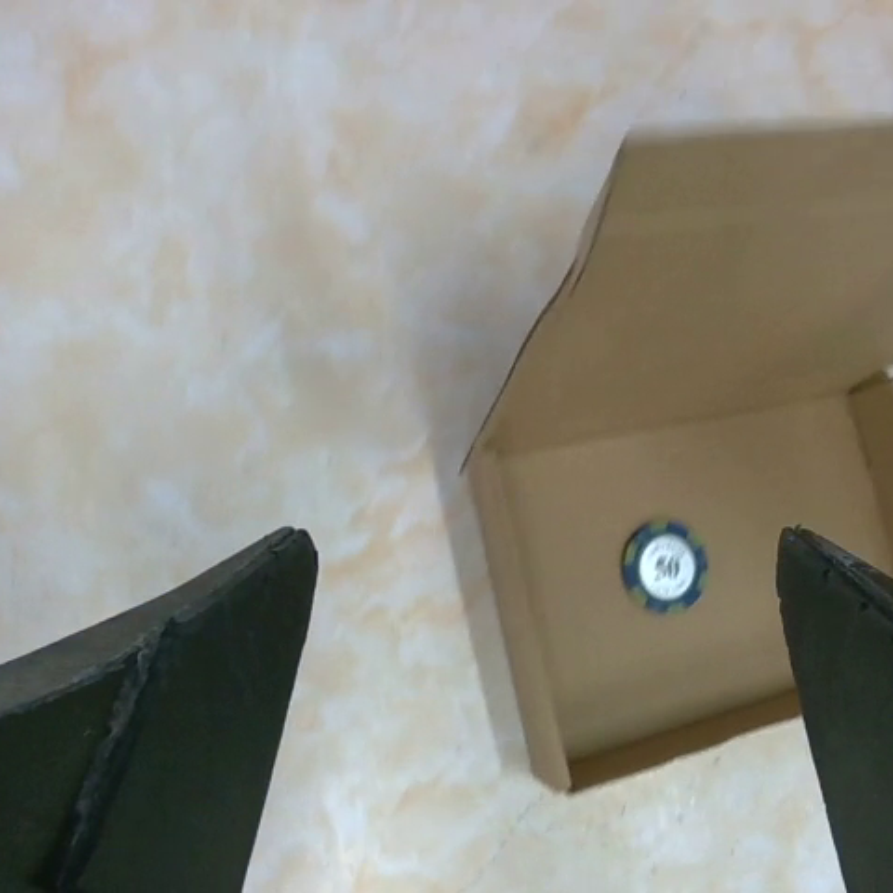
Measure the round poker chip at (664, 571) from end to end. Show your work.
Physical size ≈ 3.9 cm
Edge pixels: (664, 521), (664, 613)
Size in pixels = 613 − 521 = 92 px
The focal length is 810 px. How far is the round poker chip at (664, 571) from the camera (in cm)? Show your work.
Distance from the camera = focal length × physical size ÷ size in pixels = 810 × 3.9 ÷ 92 = 34.3 cm
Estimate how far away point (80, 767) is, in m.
0.07
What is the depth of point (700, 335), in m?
0.27
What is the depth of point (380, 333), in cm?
33.3
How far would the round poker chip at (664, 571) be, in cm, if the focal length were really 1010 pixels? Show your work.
Distance from the camera = focal length × physical size ÷ size in pixels = 1010 × 3.9 ÷ 92 = 42.8 cm
